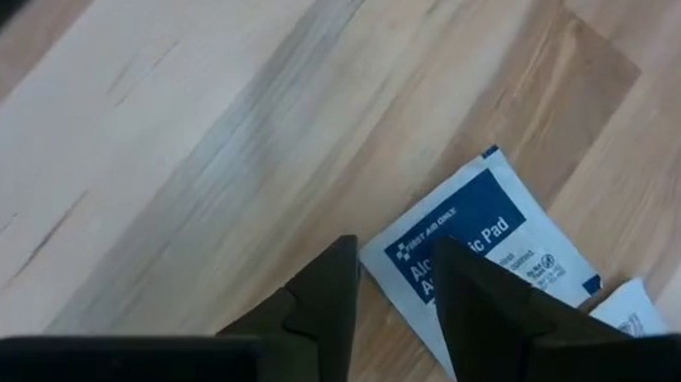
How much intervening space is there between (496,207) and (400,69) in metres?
0.04

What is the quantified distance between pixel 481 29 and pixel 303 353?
9.1 centimetres

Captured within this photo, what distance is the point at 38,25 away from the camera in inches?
3.84

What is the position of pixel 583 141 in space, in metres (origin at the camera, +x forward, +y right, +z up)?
(0.105, 0.064, 0.013)

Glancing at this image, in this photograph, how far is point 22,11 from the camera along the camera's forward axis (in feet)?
0.32

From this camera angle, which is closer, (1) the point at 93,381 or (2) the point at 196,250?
(1) the point at 93,381

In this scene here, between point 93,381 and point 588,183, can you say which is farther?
point 588,183

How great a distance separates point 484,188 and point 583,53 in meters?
0.04

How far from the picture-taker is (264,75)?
10.0 cm

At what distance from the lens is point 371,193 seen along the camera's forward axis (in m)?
0.10

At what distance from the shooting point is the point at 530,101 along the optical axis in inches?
4.10

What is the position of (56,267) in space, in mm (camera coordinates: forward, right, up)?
(98, -67, -18)

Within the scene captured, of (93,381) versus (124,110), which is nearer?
(93,381)

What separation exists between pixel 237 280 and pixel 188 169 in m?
0.03

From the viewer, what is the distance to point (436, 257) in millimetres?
98

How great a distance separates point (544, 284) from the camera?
0.342 ft

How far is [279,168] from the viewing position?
0.10 meters

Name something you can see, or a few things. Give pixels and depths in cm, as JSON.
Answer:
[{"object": "blue-printed packet", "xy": [483, 206], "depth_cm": 10.4}, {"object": "counter", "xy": [204, 120], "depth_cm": 10.0}]
